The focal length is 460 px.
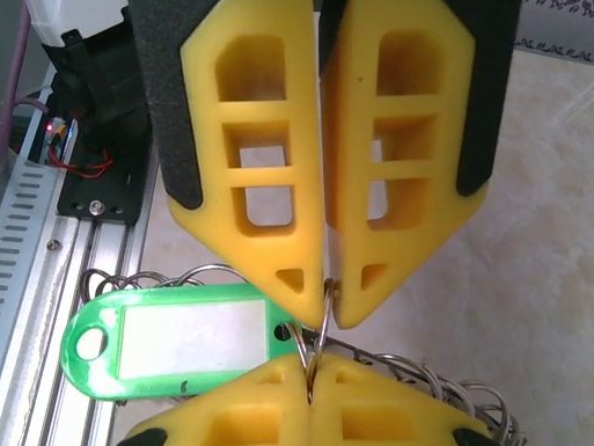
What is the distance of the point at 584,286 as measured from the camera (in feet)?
1.704

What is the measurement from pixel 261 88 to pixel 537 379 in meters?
0.489

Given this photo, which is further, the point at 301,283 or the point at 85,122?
the point at 85,122

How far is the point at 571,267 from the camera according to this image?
527 millimetres

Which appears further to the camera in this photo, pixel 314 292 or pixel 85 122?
pixel 85 122

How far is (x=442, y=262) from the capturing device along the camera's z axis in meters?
0.492

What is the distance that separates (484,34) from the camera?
6.9cm

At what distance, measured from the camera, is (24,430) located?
353 mm

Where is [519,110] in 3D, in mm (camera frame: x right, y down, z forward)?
(310, -157, 619)

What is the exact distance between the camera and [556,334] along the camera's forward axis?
1.594 feet

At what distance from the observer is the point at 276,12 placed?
6.6cm

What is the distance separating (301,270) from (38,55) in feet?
1.733

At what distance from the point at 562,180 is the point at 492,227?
14.4 centimetres

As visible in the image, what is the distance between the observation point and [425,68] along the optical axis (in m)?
0.076

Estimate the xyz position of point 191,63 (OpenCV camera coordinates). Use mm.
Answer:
(-16, -24, 69)

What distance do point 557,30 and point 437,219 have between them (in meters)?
0.825

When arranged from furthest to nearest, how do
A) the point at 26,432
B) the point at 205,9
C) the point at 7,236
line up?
the point at 7,236
the point at 26,432
the point at 205,9

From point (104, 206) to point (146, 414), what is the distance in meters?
0.187

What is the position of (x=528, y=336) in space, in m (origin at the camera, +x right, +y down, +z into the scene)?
(0.246, 0.120, 0.478)

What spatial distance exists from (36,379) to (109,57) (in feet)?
0.849

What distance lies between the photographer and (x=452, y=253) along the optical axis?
0.500 m

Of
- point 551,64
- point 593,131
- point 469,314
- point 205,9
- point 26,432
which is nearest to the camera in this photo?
point 205,9

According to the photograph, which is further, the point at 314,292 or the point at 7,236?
the point at 7,236
